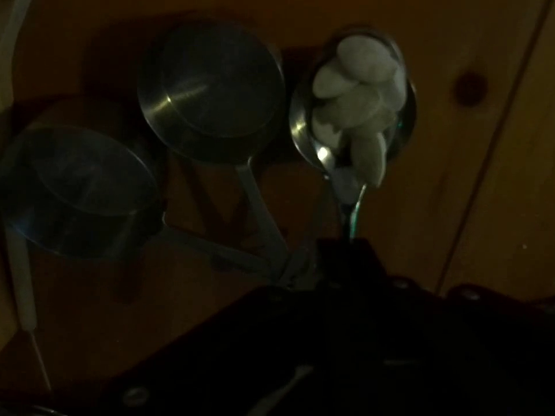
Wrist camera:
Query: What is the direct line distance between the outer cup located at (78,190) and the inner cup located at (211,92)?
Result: The distance is about 11.3 cm.
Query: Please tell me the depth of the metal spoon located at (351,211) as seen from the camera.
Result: Roughly 15.5 cm.
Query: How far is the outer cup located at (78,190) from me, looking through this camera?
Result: That's 26.2 cm.
